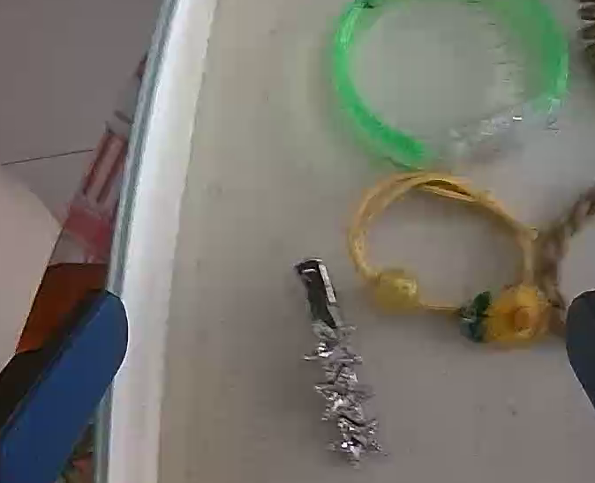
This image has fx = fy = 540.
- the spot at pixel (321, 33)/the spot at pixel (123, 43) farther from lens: spot at pixel (123, 43)
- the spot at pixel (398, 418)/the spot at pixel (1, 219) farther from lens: spot at pixel (1, 219)
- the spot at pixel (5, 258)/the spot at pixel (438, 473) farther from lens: spot at pixel (5, 258)
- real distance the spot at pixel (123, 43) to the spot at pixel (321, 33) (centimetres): 77.2
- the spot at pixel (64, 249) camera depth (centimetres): 16.8
